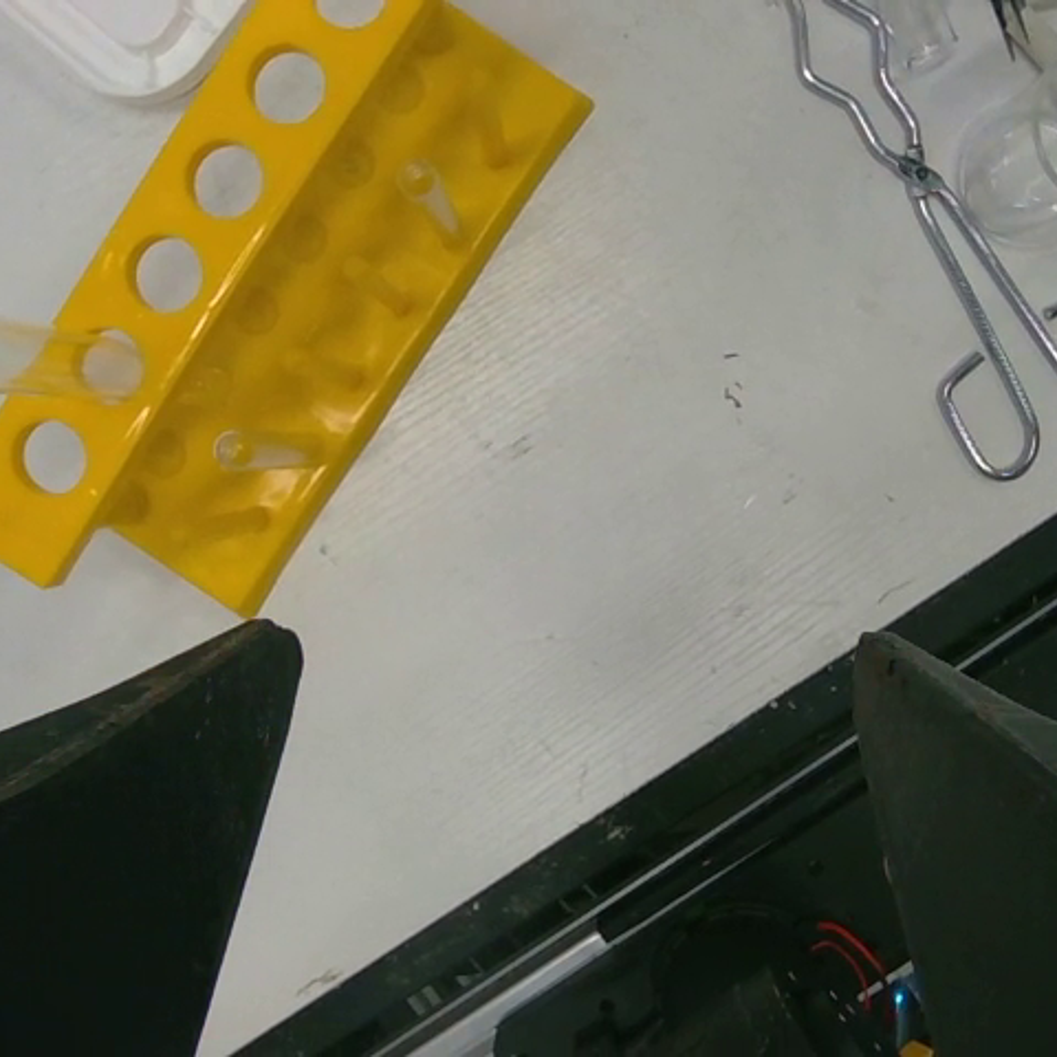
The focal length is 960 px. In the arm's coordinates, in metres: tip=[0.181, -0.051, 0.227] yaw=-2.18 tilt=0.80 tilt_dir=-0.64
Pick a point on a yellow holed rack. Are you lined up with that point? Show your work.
Yellow holed rack: pixel (247, 445)
Where the gripper would land if it went straight down: (581, 534)
Error right in the image: about -0.100 m
Error up in the image: about 0.033 m
Image right, in the arm's axes = (cos(yaw), sin(yaw)) = (cos(-2.18), sin(-2.18)) = (-0.572, -0.820)
Image up, in the arm's axes = (-sin(yaw), cos(yaw)) = (0.820, -0.572)
Move = error right * image right + error up * image up = -0.100 * (-0.572, -0.820) + 0.033 * (0.820, -0.572) = (0.084, 0.063) m
Goal = tip + move = (0.181, -0.051) + (0.084, 0.063) = (0.265, 0.012) m
Length of the move = sqrt(0.084^2 + 0.063^2) = 0.105 m
Lined up (within 0.02 m)? 0.105 >= 0.02, so no
